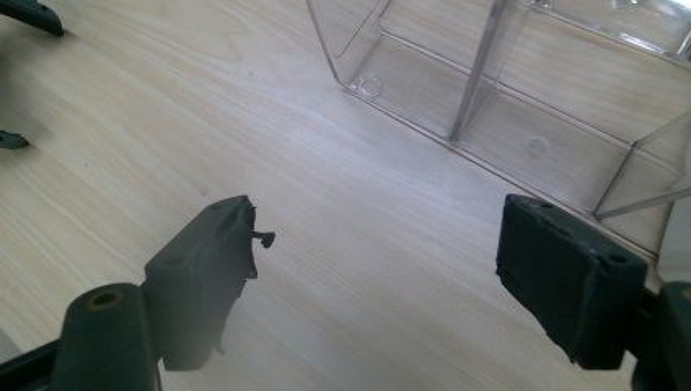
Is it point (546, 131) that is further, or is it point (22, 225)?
point (22, 225)

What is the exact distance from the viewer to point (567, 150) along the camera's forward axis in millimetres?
189

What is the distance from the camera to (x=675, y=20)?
0.633ft

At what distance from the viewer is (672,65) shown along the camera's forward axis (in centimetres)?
18.9

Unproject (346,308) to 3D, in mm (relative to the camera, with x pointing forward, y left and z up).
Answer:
(195, -1, -63)

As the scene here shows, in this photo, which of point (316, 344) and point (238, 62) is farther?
point (238, 62)

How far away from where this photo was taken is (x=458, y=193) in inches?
7.73

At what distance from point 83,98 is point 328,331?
0.817 feet

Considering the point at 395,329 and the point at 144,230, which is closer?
the point at 395,329

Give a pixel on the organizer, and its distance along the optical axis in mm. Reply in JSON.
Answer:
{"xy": [506, 90], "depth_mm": 202}

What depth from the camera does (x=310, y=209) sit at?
210 millimetres

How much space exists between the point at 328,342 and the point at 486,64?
0.602 feet

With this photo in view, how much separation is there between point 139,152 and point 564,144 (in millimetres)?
266

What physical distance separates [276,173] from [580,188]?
170 millimetres

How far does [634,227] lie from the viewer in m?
0.18

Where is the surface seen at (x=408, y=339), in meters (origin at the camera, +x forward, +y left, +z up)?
(0.186, -0.033, -0.076)

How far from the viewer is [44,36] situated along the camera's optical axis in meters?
0.29

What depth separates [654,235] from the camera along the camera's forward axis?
0.17 meters
